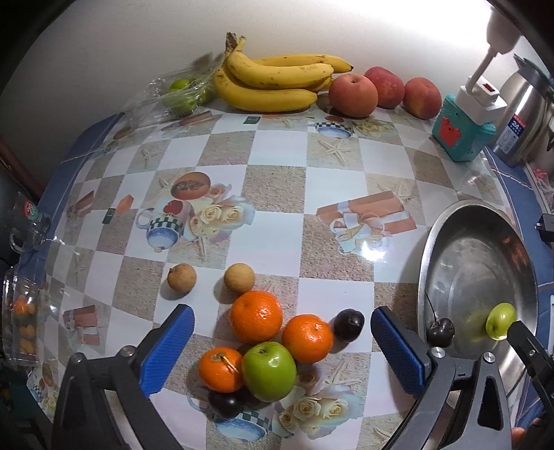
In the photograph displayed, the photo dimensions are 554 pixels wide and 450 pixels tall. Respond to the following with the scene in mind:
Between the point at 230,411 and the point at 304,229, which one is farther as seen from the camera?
the point at 304,229

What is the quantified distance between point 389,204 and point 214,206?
18.4 cm

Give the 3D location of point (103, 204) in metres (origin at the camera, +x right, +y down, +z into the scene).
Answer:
(-0.265, -0.060, 0.233)

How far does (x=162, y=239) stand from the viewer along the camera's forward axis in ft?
0.665

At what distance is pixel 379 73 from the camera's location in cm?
23.3

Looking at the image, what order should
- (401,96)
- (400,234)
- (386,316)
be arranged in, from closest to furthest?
(386,316), (400,234), (401,96)

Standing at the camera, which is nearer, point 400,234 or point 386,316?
point 386,316

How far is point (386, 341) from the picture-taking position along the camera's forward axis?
87 mm

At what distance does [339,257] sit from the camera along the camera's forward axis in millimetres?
184

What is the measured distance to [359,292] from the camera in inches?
6.71

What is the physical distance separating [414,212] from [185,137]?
0.317 metres

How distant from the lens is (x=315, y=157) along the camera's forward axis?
0.230m

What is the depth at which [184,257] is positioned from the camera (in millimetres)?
194

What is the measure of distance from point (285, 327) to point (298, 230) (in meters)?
0.090

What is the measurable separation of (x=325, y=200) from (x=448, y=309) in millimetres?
171

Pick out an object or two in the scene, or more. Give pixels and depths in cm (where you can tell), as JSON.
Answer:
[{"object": "dark cherry", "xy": [440, 331], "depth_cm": 13.3}, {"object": "teal box", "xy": [462, 133]}, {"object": "green apple", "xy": [269, 369], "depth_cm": 11.1}]

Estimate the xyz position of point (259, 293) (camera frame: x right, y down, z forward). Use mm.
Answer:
(-15, 35, 150)

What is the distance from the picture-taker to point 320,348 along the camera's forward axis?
0.131m
